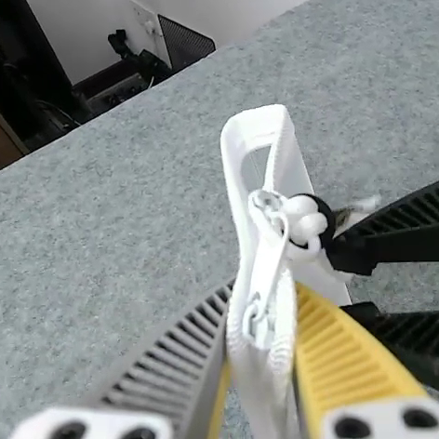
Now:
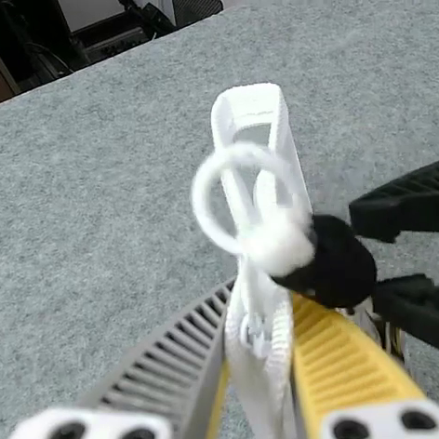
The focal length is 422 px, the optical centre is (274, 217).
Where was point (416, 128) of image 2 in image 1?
[418, 150]
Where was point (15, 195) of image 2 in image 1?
[18, 262]
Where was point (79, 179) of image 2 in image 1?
[81, 240]
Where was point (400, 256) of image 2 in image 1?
[416, 286]
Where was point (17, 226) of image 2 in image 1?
[22, 294]
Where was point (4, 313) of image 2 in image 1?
[13, 389]
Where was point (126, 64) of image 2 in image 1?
[119, 118]
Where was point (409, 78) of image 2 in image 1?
[404, 99]
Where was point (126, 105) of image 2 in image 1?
[122, 159]
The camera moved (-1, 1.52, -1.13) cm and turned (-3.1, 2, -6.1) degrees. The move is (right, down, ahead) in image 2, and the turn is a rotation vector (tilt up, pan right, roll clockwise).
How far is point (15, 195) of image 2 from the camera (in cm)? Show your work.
Match in image 1: (18, 262)
Lens distortion: small
Without the rotation = (18, 262) rotated by (3.1, -2, 6.1) degrees = (-4, 211)
Disparity in x = -4 - 15 = -19 px
Pixels from centre = -4 - 274 = -278 px
Depth = (focal length * move right - pixels from centre * move ahead) / disparity = (422 * (-1) - (-278) * (-1.13)) / (-19) = (-422 - 314.14) / (-19) = -736.14 / (-19) = 38.7 cm
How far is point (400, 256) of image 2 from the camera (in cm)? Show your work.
Match in image 1: (416, 286)
Lens distortion: small
Without the rotation = (416, 286) rotated by (3.1, -2, 6.1) degrees = (392, 276)
Disparity in y = 276 - 256 = 20 px
Pixels from centre = 276 - 217 = 59 px
Depth = (focal length * move down - pixels from centre * move ahead) / disparity = (422 * 1.52 - 59 * (-1.13)) / 20 = (641.44 - (-66.67)) / 20 = 708.11 / 20 = 35.4 cm
